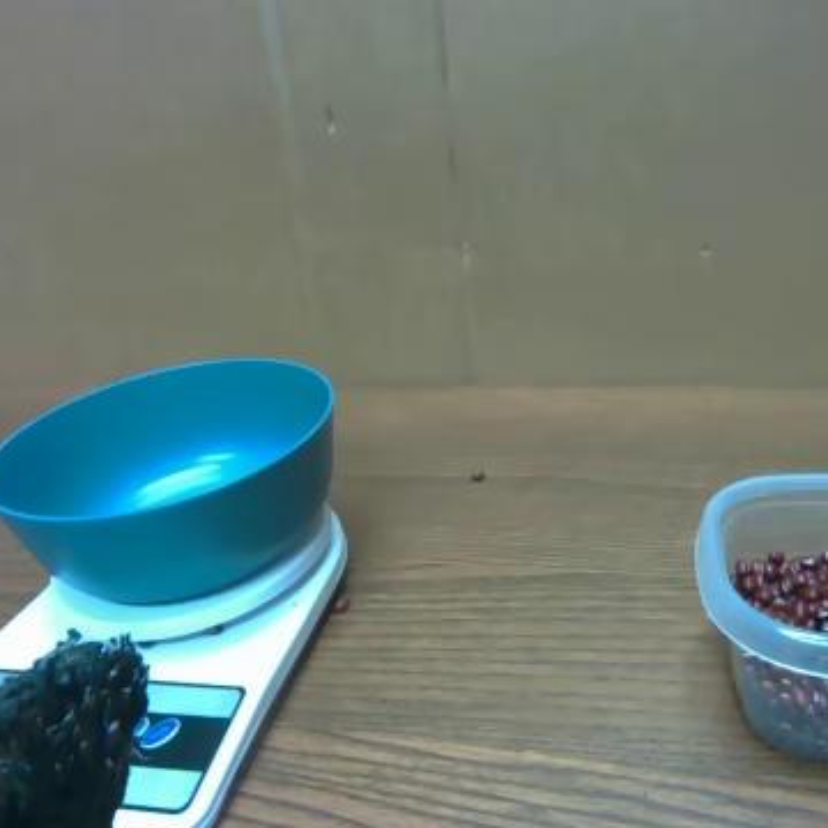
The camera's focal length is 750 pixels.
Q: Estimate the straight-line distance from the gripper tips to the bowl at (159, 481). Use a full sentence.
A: Right now, the bowl at (159, 481) is 397 millimetres from the gripper tips.
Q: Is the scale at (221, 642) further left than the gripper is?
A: Yes
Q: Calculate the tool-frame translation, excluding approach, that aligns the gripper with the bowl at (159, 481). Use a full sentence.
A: In the gripper's own frame, pointing the fingers straight at the bowl at (159, 481) calls for a shift of 206 millimetres to the left and 147 millimetres down.
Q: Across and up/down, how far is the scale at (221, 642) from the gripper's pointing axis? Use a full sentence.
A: The alignment correction needed for the scale at (221, 642) in the gripper's frame is 133 millimetres to the left and 167 millimetres down.
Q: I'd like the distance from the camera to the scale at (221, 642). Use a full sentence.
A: The camera sees the scale at (221, 642) at a depth of 341 millimetres.
